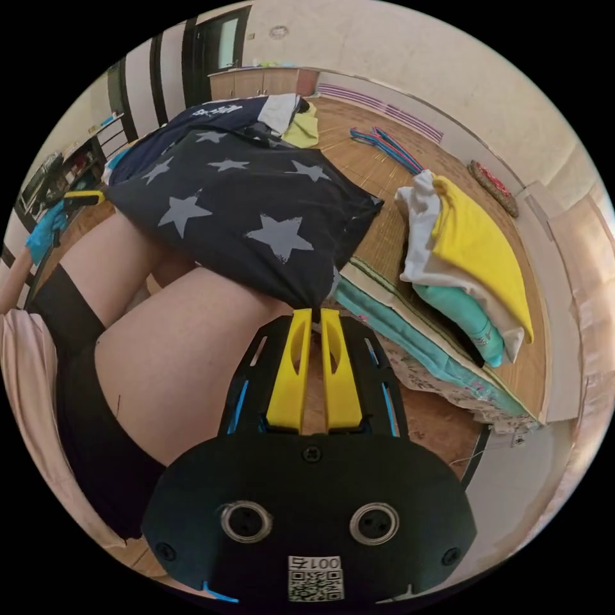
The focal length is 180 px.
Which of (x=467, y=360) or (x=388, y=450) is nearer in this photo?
(x=388, y=450)

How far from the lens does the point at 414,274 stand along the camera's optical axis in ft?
0.622

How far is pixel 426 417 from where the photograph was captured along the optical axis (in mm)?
695

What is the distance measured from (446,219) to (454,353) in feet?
0.798

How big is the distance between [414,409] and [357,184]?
36.21 inches

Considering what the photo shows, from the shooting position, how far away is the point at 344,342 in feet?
0.294

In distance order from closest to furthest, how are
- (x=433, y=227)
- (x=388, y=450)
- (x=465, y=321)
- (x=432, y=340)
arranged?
1. (x=388, y=450)
2. (x=433, y=227)
3. (x=465, y=321)
4. (x=432, y=340)

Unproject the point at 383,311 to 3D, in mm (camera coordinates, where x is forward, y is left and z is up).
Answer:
(258, -111, 3)

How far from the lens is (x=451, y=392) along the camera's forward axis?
0.358m

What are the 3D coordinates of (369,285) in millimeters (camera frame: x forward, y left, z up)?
(253, -88, 40)

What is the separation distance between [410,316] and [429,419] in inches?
32.53

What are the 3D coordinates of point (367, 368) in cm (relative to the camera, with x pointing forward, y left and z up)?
(7.7, -2.6, -2.5)

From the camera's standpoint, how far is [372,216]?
29.3 centimetres

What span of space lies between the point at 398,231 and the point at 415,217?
74mm

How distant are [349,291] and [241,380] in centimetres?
21.5

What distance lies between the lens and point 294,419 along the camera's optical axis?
0.194ft

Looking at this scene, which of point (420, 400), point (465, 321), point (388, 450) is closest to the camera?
point (388, 450)

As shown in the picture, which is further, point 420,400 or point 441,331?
point 420,400

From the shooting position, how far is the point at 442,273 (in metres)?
0.166

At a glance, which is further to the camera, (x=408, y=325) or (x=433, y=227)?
(x=408, y=325)

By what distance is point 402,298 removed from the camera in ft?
0.852

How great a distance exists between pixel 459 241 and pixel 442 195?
9.0 cm

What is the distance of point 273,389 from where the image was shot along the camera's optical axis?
69mm
